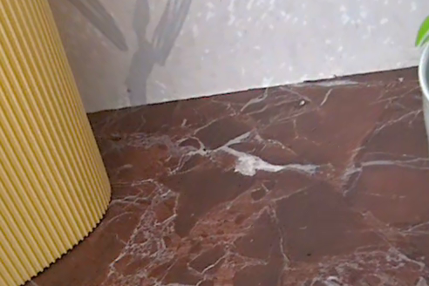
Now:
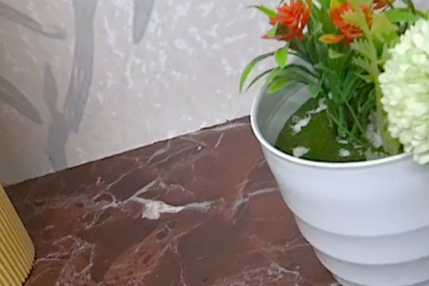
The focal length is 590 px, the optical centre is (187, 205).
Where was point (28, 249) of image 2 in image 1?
[105, 188]
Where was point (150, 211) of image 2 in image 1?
[244, 166]
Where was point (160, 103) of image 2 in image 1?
[261, 46]
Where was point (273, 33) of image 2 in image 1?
out of view
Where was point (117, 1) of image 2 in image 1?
out of view
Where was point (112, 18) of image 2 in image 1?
out of view
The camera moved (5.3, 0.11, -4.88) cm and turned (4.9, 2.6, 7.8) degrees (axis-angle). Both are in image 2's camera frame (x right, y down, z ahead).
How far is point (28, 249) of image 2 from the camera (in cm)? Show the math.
Match in image 1: (105, 188)
Lens distortion: small
With the camera's turn undone = (105, 188) rotated by (-4.9, -2.6, -7.8) degrees = (79, 252)
Disparity in x = 79 − 28 = 51 px
Pixels from centre = 79 − 187 = -108 px
Depth = (focal length × move right − pixels from centre × move ahead) / disparity = (590 × 5.3 − (-108) × (-4.88)) / 51 = (3127 − 527.04) / 51 = 2599.96 / 51 = 51.0 cm
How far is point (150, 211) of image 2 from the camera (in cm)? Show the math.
Match in image 1: (244, 166)
Lens distortion: small
With the camera's turn undone = (244, 166) rotated by (-4.9, -2.6, -7.8) degrees = (215, 211)
Disparity in x = 215 − 150 = 65 px
Pixels from centre = 215 − 187 = 28 px
Depth = (focal length × move right − pixels from centre × move ahead) / disparity = (590 × 5.3 − 28 × (-4.88)) / 65 = (3127 − (-136.64)) / 65 = 3263.64 / 65 = 50.2 cm
